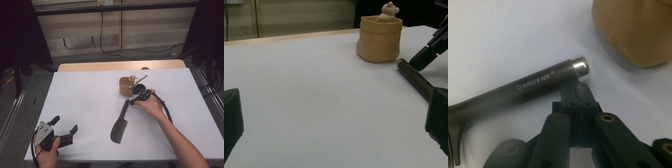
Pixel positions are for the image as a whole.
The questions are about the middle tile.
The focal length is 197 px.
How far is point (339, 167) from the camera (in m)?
0.176
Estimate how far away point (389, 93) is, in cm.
28.8
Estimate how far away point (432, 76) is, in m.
0.343
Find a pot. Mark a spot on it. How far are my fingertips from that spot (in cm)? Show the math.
Where the fingertips would meet: at (331, 96), depth ≈ 11.4 cm
Pot: at (379, 40), depth ≈ 35.5 cm
Ahead = object depth − fingertip depth = 35.5 − 11.4 = 24.1 cm
Right of the fingertips ≈ 10.9 cm
Down from the fingertips ≈ -8.6 cm
Total distance = √(ahead² + right² + down²) = √(24.1² + 10.9² + (-8.6)²) = 27.8 cm
